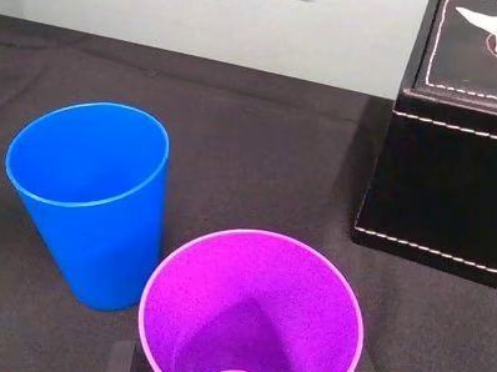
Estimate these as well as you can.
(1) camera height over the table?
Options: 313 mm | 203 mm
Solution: 203 mm
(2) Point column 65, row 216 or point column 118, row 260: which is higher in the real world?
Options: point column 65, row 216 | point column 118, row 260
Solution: point column 65, row 216
